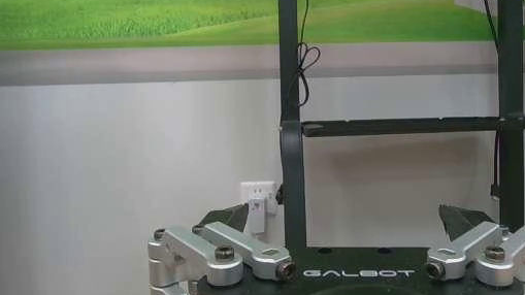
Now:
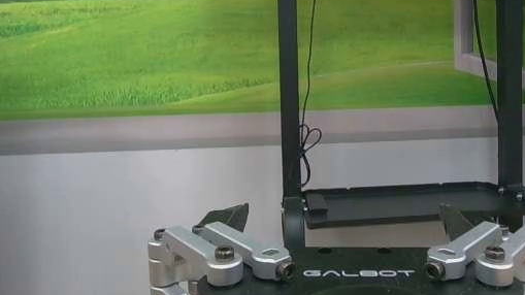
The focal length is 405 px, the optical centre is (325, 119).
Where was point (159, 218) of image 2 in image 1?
[156, 151]
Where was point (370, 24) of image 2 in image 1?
out of view
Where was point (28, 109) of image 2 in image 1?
[24, 40]
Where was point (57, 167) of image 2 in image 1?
[53, 99]
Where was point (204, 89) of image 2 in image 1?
[202, 21]
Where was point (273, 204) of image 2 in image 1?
[272, 139]
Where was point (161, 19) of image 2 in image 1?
out of view
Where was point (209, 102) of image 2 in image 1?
[207, 34]
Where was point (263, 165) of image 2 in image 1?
[261, 99]
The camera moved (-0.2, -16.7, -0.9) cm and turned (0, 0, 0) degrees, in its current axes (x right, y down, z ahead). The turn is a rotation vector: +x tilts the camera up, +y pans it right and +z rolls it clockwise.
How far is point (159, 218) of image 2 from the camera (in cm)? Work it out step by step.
Same point in image 1: (156, 151)
Lens distortion: small
Without the rotation = (156, 151) rotated by (0, 0, 0) degrees = (156, 151)
Shift in y = 151 - 218 = -67 px
Pixels from centre = 151 - 119 = 32 px
Depth = (focal length · move down - pixels from centre · move ahead) / shift = (405 · (-16.7) - 32 · (-0.9)) / (-67) = (-6763.5 - (-28.8)) / (-67) = -6734.7 / (-67) = 100.5 cm
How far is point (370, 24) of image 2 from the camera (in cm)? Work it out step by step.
Same point in image 1: out of view, so can't triangulate
Depth ≈ 102.3 cm
